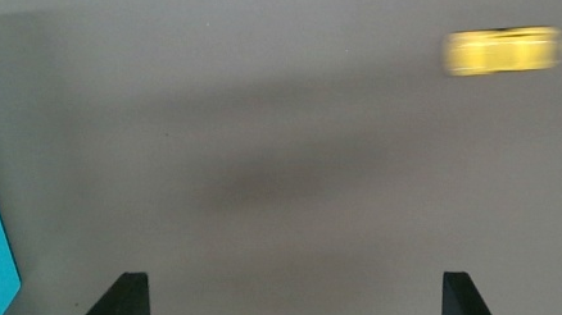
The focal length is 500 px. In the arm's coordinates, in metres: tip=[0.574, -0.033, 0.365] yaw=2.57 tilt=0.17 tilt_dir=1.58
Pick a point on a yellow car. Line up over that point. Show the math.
Yellow car: pixel (513, 49)
Spot straight below the gripper: (285, 75)
Offset right in the image ≈ 0.240 m
Offset up in the image ≈ 0.020 m
Image right, in the arm's axes = (cos(yaw), sin(yaw)) = (cos(2.57), sin(2.57)) = (-0.841, 0.541)
Image up, in the arm's axes = (-sin(yaw), cos(yaw)) = (-0.541, -0.841)
Move = offset right × image right + offset up × image up = 0.240 × (-0.841, 0.541) + 0.020 × (-0.541, -0.841) = (-0.213, 0.113) m
New position = tip + move = (0.574, -0.033) + (-0.213, 0.113) = (0.361, 0.080) m
Length of the move = √((-0.213)² + 0.113²) = 0.241 m
Lined up before moving (within 0.02 m)? 0.241 ≥ 0.02, so no
